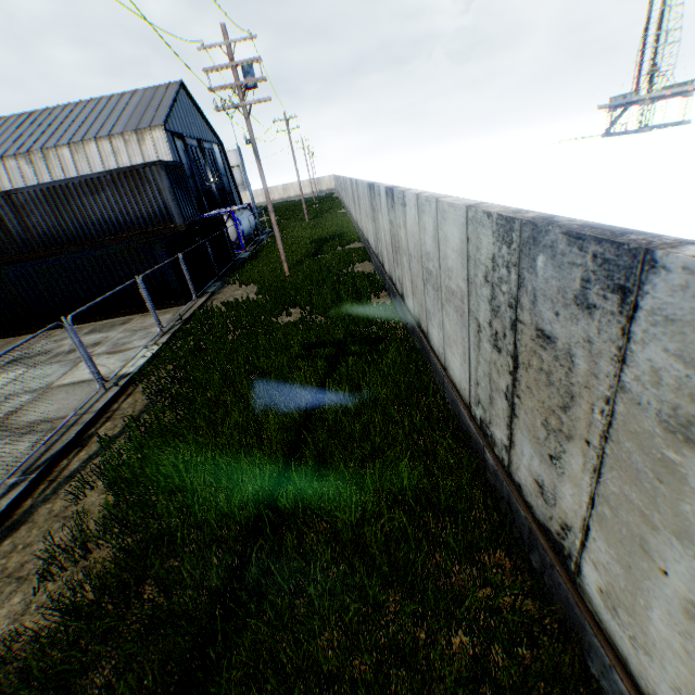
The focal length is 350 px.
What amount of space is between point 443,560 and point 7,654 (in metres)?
5.09

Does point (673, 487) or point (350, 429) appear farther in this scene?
point (350, 429)

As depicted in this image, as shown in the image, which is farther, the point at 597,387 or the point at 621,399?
the point at 597,387

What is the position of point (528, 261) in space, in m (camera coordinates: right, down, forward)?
(1.48, -0.71, 2.85)

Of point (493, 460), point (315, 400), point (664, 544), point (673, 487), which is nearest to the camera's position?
point (673, 487)

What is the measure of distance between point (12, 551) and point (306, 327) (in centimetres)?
758

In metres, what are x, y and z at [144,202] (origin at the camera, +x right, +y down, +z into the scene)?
(-9.47, -6.78, 16.25)

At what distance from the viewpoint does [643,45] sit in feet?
248

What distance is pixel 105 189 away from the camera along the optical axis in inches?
627

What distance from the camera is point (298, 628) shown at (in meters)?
3.56

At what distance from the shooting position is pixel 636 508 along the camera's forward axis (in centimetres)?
212

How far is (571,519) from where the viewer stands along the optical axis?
2.90 m

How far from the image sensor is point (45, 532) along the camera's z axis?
5.74 metres

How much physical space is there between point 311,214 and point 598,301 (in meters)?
42.8

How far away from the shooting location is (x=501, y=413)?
4023 mm

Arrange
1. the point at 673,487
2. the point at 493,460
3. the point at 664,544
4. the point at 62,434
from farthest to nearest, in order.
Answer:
the point at 62,434 > the point at 493,460 > the point at 664,544 > the point at 673,487

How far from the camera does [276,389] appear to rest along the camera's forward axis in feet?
24.3

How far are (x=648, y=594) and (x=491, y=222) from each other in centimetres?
305

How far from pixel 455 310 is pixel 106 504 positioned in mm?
6242

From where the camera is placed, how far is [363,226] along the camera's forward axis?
1912 cm

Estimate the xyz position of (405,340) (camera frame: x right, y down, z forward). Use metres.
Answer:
(1.46, -0.18, 8.74)

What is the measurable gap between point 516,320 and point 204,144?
5695cm

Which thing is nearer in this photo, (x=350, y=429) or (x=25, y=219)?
(x=350, y=429)
